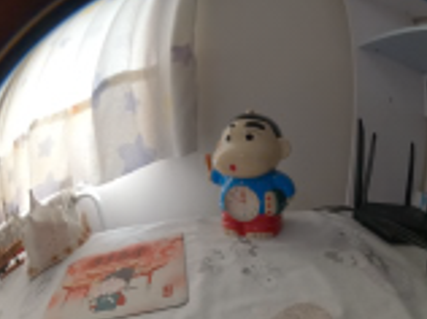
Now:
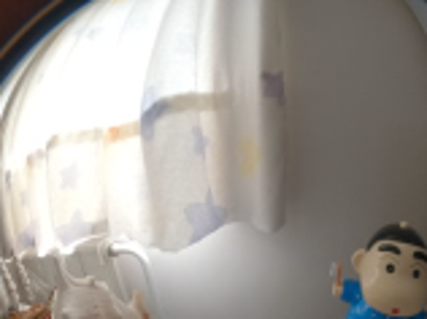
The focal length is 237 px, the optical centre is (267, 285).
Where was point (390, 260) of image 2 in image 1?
[228, 133]
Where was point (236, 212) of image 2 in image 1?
[162, 149]
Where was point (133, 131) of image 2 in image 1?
[87, 104]
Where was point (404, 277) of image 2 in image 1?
[237, 141]
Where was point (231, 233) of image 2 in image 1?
[161, 167]
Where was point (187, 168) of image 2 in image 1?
[120, 121]
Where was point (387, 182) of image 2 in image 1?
[292, 108]
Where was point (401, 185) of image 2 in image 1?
[307, 109]
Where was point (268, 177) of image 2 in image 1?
[177, 115]
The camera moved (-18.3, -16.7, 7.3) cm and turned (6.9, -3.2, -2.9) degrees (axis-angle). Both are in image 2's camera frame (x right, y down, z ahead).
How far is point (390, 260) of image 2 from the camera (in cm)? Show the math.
In image 1: (228, 133)
Lens distortion: too large to triangulate
Depth: about 26.4 cm
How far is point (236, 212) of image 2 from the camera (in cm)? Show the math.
In image 1: (162, 149)
Lens distortion: too large to triangulate
Depth: about 55.2 cm
